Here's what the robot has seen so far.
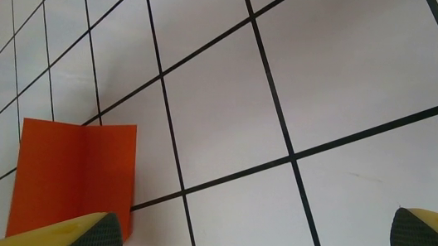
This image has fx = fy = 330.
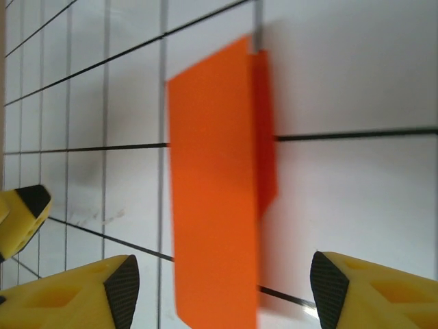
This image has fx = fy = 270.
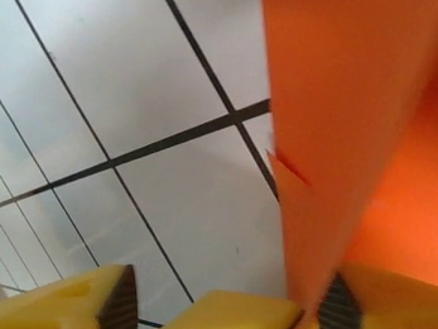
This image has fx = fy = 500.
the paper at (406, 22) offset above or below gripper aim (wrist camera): up by 1.7 inches
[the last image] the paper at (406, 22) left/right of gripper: right
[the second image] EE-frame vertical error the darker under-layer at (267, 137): up by 0.4 inches
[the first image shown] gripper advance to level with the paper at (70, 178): 7.2 inches
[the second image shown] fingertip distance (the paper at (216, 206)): 3.5 inches
